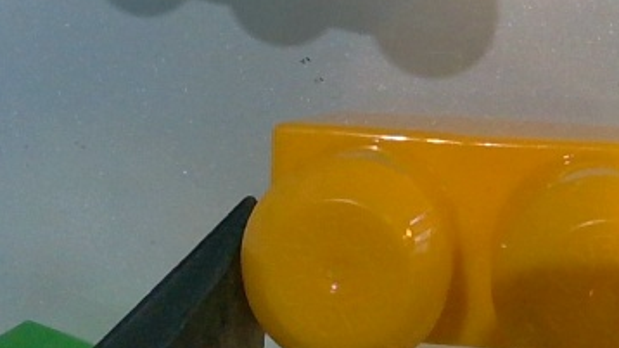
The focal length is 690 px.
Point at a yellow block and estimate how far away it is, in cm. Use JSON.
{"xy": [483, 174], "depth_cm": 9.5}
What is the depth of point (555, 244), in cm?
8.1
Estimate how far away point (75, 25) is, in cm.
15.4
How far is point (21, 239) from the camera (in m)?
0.15
